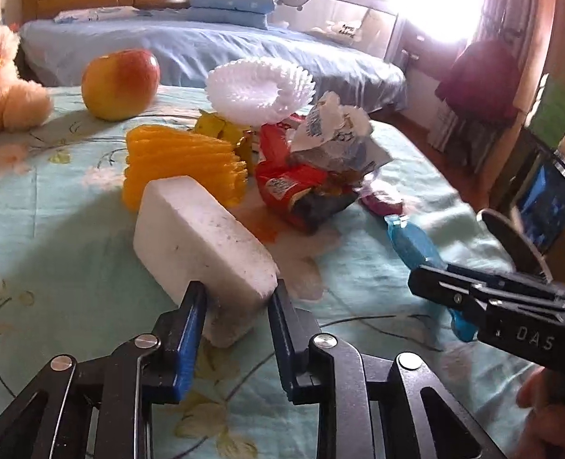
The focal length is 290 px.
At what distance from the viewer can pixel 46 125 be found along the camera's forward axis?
0.734 ft

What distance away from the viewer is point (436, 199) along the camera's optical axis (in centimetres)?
30.8

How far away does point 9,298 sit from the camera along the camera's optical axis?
0.099 metres

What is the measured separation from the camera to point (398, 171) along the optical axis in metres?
0.335

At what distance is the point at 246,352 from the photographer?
13.1 cm

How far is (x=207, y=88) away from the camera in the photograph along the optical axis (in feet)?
0.688

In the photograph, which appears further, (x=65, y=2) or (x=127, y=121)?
(x=65, y=2)

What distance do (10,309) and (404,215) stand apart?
1.020ft

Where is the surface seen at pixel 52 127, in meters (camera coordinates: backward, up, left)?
(-0.225, 0.113, 0.249)

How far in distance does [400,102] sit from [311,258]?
178.4 centimetres

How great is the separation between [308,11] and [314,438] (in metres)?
2.432

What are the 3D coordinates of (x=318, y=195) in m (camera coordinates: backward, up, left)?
(-0.180, 0.021, -0.023)

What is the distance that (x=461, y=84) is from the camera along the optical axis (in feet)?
5.517

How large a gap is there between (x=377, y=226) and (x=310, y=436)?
17.4cm

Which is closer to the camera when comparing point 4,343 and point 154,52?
point 4,343

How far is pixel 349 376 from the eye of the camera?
6.7 centimetres

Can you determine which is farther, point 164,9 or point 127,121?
point 164,9
